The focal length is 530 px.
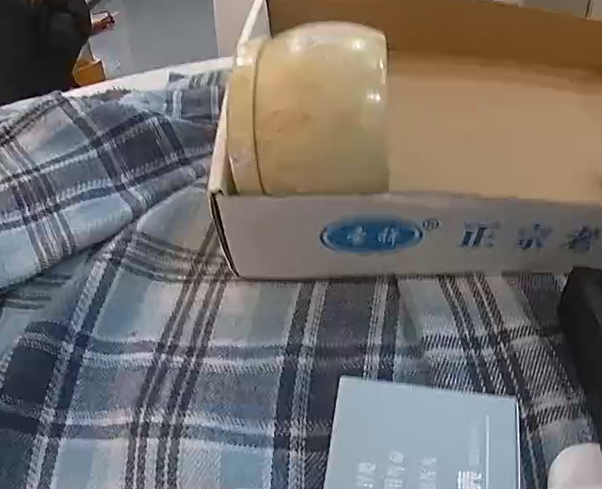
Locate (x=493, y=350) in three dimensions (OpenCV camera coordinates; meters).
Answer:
(0.059, 0.032, 0.151)

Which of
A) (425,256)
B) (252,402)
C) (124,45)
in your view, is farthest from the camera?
(124,45)

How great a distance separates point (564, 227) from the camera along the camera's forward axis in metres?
0.16

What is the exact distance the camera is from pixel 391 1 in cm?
27.7

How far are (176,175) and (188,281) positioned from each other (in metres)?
0.06

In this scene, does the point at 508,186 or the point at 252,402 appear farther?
the point at 508,186

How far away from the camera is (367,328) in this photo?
162 mm

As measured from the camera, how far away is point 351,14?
282 millimetres

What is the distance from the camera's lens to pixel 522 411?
13.2 cm

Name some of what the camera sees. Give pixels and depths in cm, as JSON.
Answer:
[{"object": "round cream jar", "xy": [311, 108], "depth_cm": 14.6}, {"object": "cardboard box", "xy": [482, 236], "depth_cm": 16.0}, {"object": "plaid cloth", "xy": [55, 385], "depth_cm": 15.1}]

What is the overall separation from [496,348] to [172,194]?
5.36 inches

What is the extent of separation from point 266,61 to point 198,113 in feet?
0.38

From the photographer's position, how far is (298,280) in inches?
7.04

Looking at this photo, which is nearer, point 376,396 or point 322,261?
point 376,396

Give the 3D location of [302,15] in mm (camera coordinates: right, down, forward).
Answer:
(-4, -133, 283)

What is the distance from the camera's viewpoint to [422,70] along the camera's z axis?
283 mm

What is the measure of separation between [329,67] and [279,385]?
0.09 metres

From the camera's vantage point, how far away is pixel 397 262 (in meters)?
0.17
